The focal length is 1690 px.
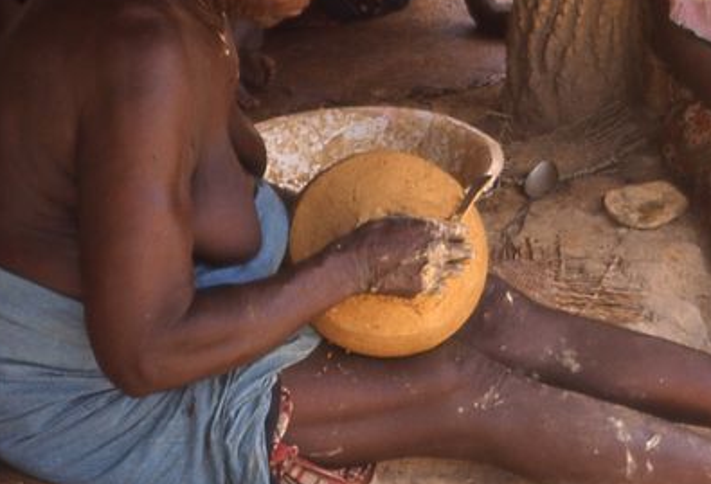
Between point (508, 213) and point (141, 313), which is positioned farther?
point (508, 213)

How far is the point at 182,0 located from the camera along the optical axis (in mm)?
2615

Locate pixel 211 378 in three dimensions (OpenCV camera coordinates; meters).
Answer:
(-0.24, 0.23, 2.83)

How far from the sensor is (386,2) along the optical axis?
5.71 m

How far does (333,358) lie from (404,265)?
264 millimetres

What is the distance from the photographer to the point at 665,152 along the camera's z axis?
4.14 m

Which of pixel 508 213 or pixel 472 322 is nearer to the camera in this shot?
pixel 472 322

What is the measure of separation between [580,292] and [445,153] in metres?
0.44

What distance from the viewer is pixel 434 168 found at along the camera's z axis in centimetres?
298

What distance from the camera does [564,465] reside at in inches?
120

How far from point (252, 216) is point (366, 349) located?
0.30 metres

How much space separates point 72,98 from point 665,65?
2056mm

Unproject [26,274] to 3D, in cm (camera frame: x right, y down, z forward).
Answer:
(-54, 5, 275)

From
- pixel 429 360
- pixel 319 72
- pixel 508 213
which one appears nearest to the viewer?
pixel 429 360

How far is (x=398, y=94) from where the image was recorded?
4.96m

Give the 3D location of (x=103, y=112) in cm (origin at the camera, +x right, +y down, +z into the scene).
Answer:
(-38, -20, 252)

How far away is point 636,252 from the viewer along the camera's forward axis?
3872mm

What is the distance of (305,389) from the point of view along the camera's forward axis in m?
2.89

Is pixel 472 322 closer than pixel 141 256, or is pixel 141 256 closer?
pixel 141 256

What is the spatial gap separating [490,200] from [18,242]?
1.65 m

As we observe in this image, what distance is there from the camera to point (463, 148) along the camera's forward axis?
3.59 m

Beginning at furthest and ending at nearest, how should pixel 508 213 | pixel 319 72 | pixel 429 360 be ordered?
1. pixel 319 72
2. pixel 508 213
3. pixel 429 360

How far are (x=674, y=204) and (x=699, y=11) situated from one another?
0.44m
